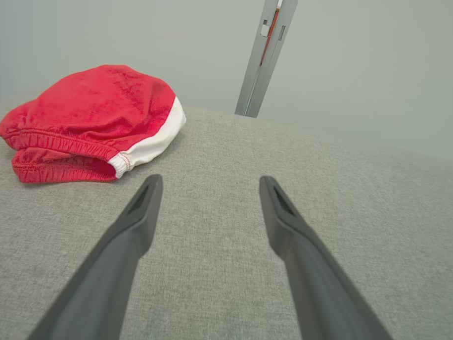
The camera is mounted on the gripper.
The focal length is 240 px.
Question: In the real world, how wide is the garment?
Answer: The physical width of the garment comes out to 7.2in.

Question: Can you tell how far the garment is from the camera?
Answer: From the viewpoint of this photo, the garment is 9.3in away.

